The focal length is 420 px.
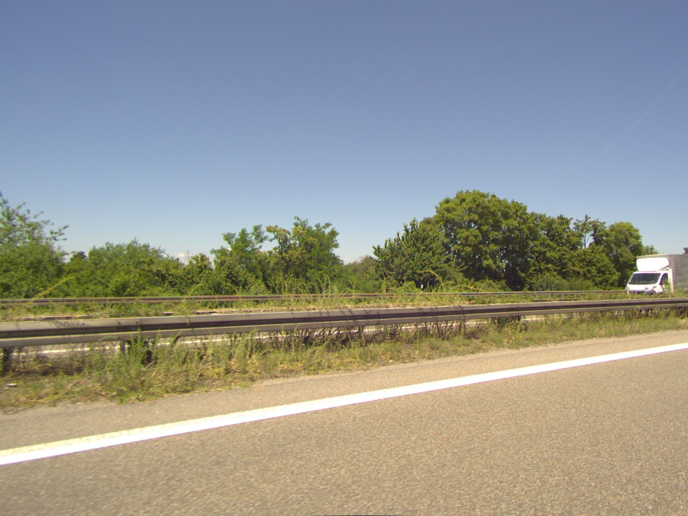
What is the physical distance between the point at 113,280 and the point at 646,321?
2530 cm

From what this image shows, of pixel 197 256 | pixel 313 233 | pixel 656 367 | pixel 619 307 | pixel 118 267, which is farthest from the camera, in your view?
pixel 313 233

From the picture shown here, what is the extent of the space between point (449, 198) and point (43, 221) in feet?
113

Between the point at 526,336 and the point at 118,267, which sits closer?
the point at 526,336

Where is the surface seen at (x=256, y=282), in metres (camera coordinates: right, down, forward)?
(-5.97, 1.65, 29.50)

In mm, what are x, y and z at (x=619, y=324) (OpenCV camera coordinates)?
(7311, 1684, 10873)

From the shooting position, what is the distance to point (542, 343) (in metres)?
8.55

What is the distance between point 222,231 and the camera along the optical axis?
35303 millimetres

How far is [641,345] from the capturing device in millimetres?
8190

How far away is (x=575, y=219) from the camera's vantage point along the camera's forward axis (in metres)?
56.0

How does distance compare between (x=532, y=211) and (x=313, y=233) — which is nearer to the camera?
(x=313, y=233)

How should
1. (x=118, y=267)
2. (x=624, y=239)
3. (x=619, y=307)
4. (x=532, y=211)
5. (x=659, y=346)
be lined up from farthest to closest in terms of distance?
(x=624, y=239)
(x=532, y=211)
(x=118, y=267)
(x=619, y=307)
(x=659, y=346)

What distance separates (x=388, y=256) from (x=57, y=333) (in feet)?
113

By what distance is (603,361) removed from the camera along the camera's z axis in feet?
22.3

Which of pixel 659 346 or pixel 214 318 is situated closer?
pixel 214 318

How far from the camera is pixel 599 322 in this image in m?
10.9

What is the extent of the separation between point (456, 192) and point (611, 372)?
128ft

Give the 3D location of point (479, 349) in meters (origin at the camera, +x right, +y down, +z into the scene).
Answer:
(2.56, 1.66, 7.85)

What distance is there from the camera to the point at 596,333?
9.88 m

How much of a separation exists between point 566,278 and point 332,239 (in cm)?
3171

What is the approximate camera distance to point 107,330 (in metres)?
5.99

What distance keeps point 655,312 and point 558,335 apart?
669 cm

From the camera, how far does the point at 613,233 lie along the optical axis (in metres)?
54.7
